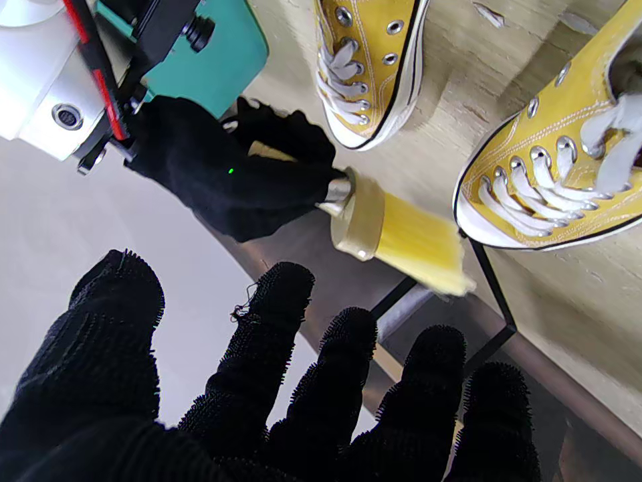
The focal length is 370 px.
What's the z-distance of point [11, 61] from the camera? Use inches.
Estimated at 5.4 in.
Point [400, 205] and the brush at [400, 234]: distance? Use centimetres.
About 1.9 cm apart.
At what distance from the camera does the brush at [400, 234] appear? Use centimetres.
I'd estimate 21.5 cm.
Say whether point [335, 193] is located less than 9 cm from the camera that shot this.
no
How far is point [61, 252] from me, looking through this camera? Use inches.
Around 24.8 in.
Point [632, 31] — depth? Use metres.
Maybe 0.115 m.
